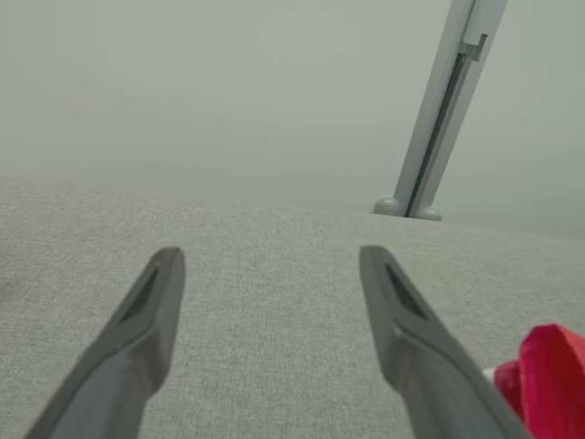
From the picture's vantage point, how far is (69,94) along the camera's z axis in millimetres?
651

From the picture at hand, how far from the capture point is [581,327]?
0.937 ft

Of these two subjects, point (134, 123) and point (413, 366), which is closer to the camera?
point (413, 366)

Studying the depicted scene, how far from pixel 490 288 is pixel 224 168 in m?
0.487

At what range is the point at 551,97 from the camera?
63.6 cm

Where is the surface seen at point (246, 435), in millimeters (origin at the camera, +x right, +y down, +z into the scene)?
(-20, 94, 187)

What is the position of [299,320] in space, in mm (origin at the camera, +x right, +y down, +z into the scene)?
(4, 59, 255)

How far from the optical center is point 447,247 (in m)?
0.369

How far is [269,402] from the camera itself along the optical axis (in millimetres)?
203

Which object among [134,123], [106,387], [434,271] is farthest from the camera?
[134,123]

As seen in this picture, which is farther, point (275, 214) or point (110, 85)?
point (110, 85)

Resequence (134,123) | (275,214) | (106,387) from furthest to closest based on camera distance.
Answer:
(134,123) → (275,214) → (106,387)

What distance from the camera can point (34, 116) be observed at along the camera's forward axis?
2.190 feet

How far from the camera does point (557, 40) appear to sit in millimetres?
598

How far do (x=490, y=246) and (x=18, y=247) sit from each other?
0.364m

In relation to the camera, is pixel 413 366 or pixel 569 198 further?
pixel 569 198

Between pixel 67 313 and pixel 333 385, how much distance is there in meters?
0.147

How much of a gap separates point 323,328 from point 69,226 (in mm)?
199

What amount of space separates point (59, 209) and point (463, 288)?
12.09 inches

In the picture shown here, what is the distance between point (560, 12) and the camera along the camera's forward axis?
22.86 inches

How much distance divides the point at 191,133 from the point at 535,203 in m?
0.563

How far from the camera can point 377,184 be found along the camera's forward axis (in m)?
0.727

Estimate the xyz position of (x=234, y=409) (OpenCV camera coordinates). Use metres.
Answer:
(-0.026, 0.086, 0.197)
